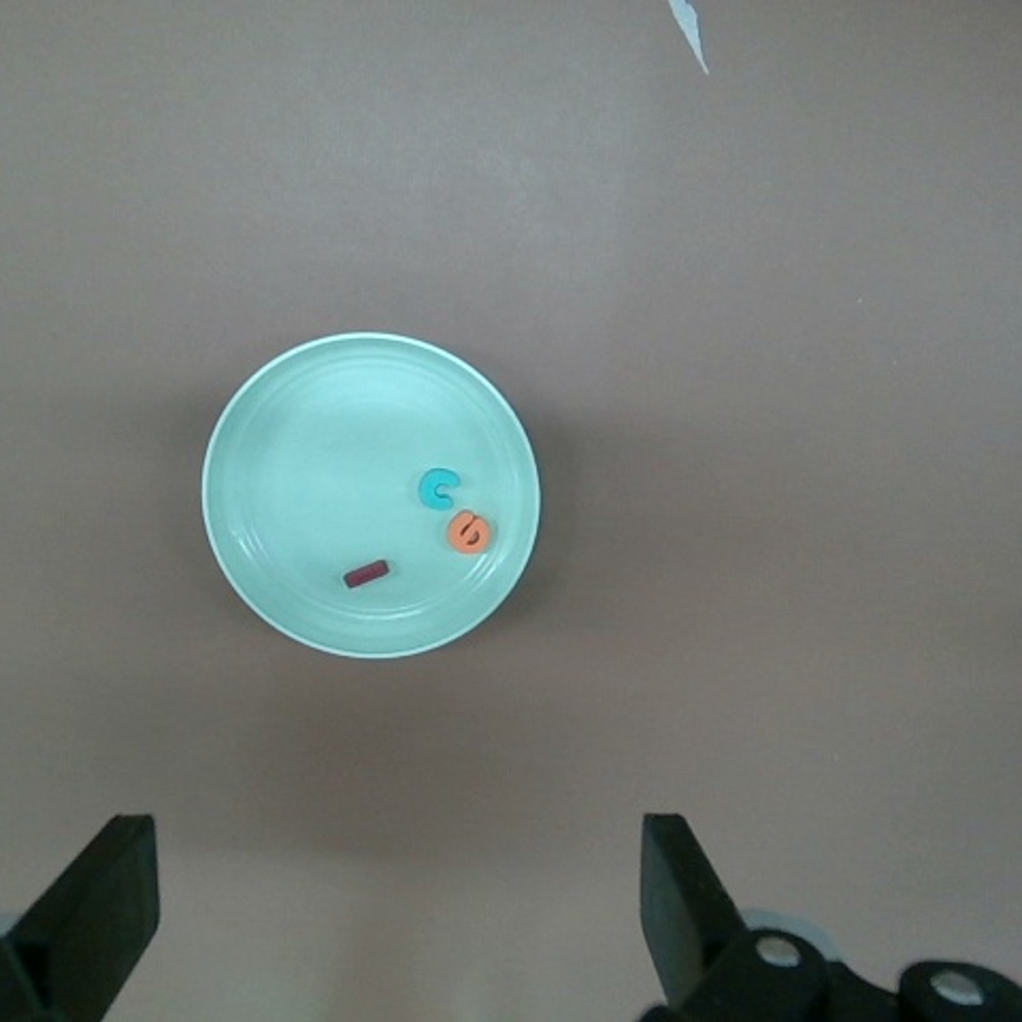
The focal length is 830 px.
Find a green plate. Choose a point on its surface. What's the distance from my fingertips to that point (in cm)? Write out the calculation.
Where the fingertips would meet: pixel (401, 832), depth ~ 16.4 cm
Green plate: pixel (322, 452), depth ~ 49.7 cm
Ahead = object depth - fingertip depth = 49.7 - 16.4 = 33.3 cm
Right of the fingertips ~ -6.9 cm
Down from the fingertips ~ -10.3 cm
Total distance = sqrt(ahead**2 + right**2 + down**2) = sqrt(33.3**2 + (-6.9)**2 + (-10.3)**2) = 35.5 cm
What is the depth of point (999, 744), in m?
0.57
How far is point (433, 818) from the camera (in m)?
0.57
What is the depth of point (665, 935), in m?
0.13
